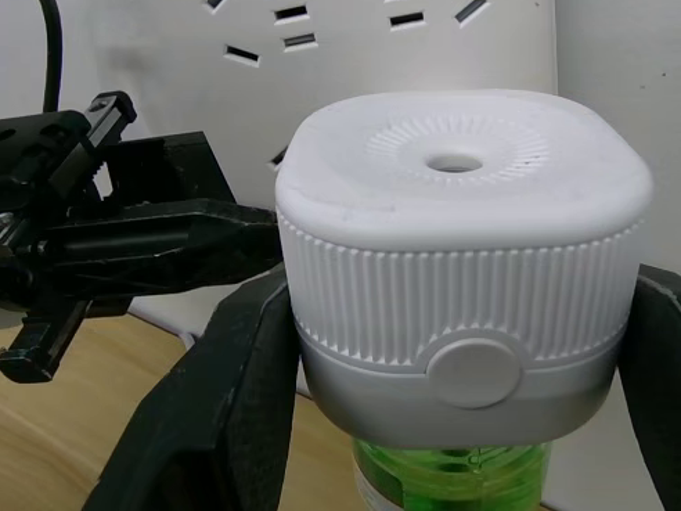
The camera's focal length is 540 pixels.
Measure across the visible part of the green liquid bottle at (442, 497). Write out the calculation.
Physical span ≈ 3.8 cm
Edges: (363, 496), (539, 500)
Span in the image = sqrt((539 - 363)^2 + (500 - 496)^2) = 176 px
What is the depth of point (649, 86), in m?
0.148
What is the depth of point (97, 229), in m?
0.141
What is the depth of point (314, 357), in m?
0.081
